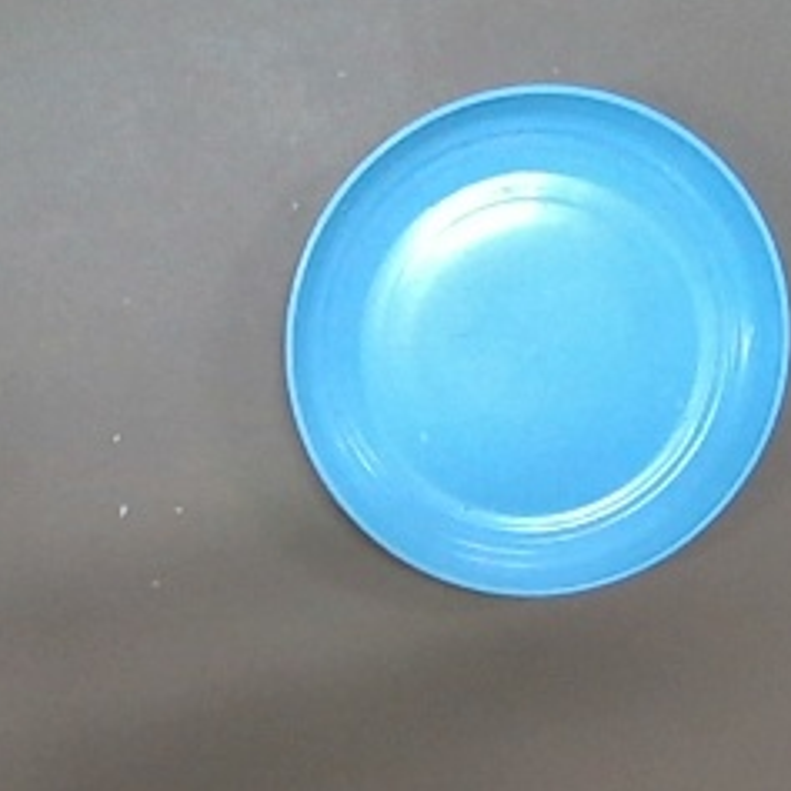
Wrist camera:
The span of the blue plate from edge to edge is 20cm.
